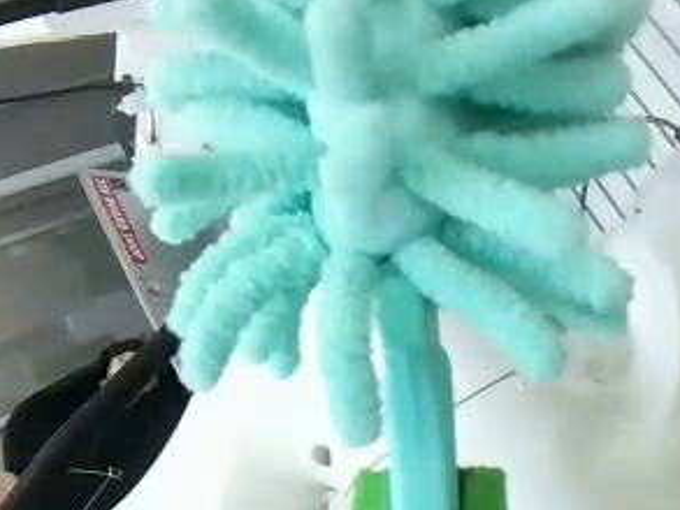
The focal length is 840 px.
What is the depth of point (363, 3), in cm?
9.5
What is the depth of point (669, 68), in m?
0.59
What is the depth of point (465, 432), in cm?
30.7
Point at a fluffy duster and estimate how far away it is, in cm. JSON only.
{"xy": [384, 56], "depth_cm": 9.9}
